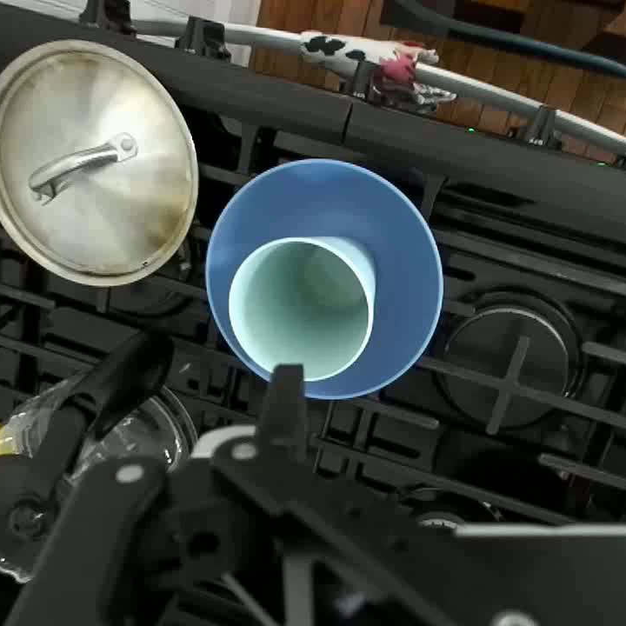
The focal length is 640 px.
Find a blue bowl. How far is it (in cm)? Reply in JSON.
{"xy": [316, 196], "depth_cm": 46.3}
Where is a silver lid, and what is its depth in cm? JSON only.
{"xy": [88, 163], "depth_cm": 48.3}
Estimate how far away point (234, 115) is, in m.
0.49
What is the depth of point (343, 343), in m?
0.41
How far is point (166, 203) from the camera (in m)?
0.52
